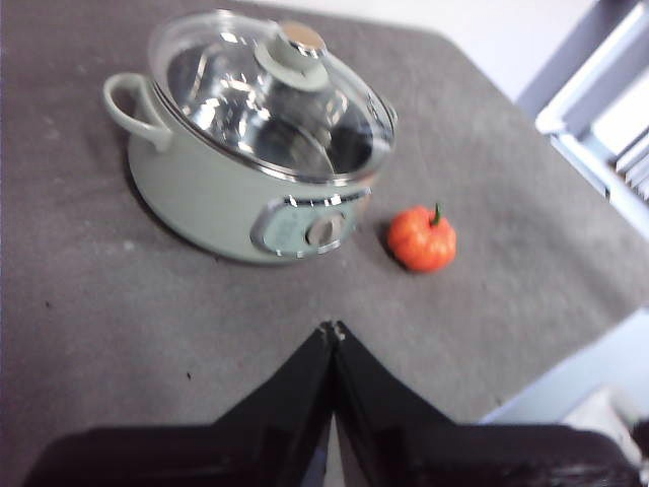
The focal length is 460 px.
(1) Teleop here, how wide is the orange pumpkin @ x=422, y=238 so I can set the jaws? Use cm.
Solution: For the orange pumpkin @ x=422, y=238, the width is 8.0 centimeters.
